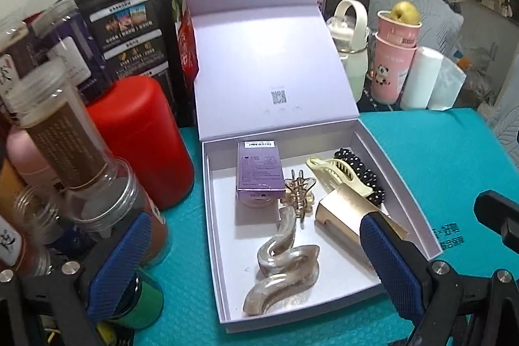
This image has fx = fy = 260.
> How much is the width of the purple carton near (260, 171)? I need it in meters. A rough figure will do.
I'd estimate 0.05 meters.
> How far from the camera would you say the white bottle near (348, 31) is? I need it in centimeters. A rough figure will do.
It's roughly 39 centimeters from the lens.
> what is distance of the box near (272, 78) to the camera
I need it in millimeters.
361 millimeters.
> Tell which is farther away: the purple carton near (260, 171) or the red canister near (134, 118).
The purple carton is the farther one.
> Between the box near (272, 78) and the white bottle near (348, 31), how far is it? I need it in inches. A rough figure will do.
Somewhere around 6 inches.
